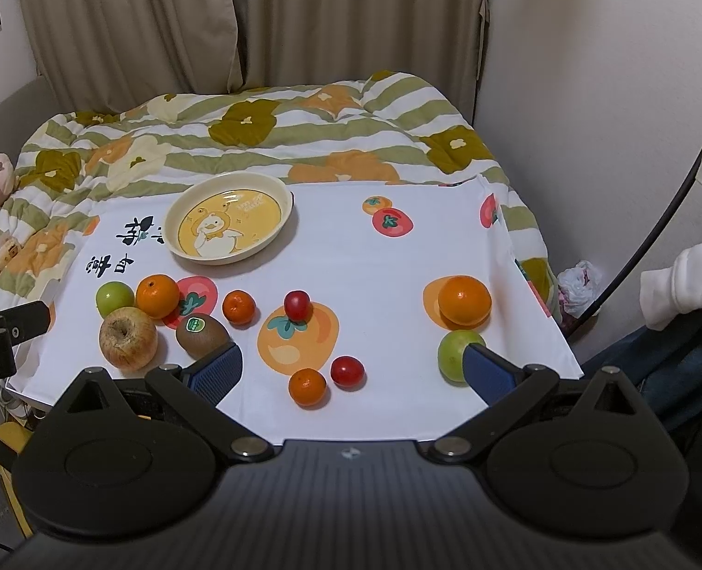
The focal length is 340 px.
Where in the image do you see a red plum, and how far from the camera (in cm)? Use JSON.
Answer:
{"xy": [346, 371], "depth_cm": 33.3}

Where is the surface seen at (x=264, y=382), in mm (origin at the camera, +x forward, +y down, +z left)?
(348, 104, 91)

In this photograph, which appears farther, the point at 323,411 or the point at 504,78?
the point at 504,78

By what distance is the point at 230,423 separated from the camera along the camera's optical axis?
0.216 feet

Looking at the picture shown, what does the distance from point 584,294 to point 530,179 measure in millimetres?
496

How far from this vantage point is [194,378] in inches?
3.76

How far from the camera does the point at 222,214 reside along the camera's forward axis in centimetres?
50.4

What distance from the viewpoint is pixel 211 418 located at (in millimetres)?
67

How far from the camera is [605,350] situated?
17.59 inches

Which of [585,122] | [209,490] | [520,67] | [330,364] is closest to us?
[209,490]

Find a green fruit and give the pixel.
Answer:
[458, 352]

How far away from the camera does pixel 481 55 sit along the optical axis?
1.168 m

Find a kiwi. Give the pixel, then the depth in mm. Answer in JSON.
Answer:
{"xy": [201, 334], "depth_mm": 341}

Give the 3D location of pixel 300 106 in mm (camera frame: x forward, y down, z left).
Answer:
(1012, -579, 165)

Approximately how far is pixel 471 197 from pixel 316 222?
0.257 m

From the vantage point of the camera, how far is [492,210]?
484mm

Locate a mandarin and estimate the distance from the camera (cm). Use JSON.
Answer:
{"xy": [307, 387], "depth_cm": 31.7}

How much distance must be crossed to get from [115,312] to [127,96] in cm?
156.6

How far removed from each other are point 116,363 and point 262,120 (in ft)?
3.084

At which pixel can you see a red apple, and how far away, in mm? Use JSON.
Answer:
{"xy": [127, 337], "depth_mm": 313}

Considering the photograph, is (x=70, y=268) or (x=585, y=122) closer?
(x=70, y=268)

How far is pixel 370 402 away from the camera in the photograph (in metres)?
0.336
